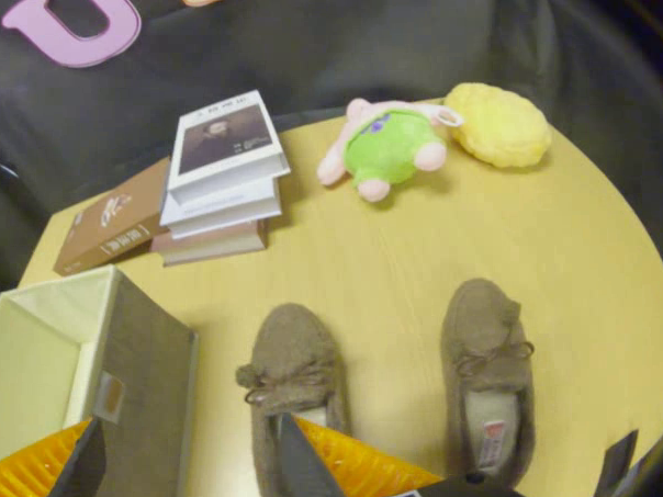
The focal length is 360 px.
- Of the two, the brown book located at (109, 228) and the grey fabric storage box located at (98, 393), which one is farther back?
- The brown book, it's more distant.
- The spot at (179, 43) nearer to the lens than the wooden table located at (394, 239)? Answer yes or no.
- No.
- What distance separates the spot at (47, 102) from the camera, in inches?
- That's 24.0 inches.
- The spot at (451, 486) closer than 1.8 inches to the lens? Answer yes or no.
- No.
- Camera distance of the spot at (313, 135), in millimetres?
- Roughly 717 millimetres from the viewpoint.
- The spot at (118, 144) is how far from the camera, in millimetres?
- It's roughly 770 millimetres from the lens.
